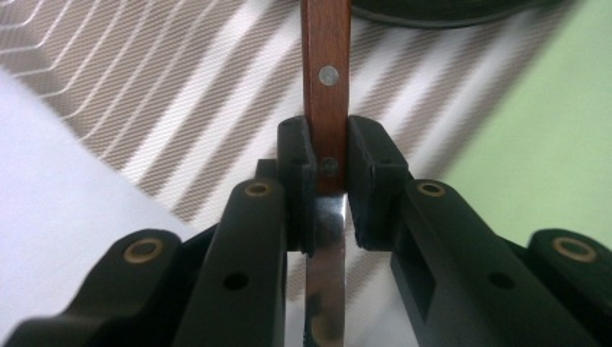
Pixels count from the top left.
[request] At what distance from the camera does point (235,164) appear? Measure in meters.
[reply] 0.160 m.
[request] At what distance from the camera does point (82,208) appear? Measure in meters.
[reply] 0.164 m.
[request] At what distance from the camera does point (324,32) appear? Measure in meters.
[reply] 0.092 m.
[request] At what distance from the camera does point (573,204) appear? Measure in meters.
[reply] 0.150 m.
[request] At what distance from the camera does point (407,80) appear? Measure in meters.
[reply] 0.156 m.
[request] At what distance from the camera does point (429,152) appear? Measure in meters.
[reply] 0.155 m.
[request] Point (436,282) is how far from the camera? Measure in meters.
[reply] 0.063 m.
